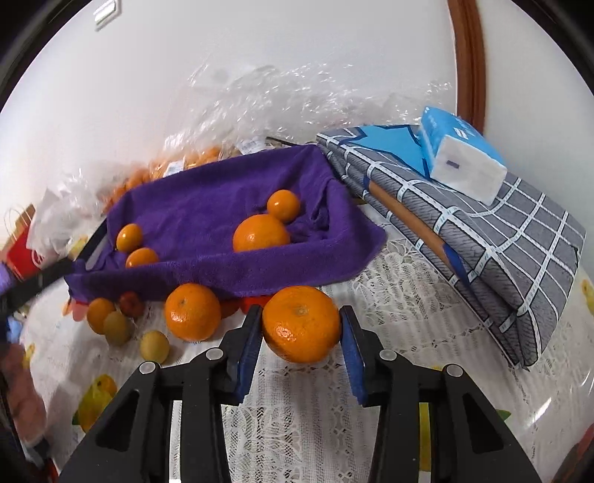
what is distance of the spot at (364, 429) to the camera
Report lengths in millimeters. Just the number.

92

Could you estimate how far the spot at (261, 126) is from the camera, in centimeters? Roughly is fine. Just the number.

35

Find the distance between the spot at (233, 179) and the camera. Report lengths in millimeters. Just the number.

303

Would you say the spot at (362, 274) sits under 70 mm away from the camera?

No

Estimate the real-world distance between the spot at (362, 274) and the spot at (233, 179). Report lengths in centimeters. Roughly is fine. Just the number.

23

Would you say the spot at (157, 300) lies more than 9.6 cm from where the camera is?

Yes

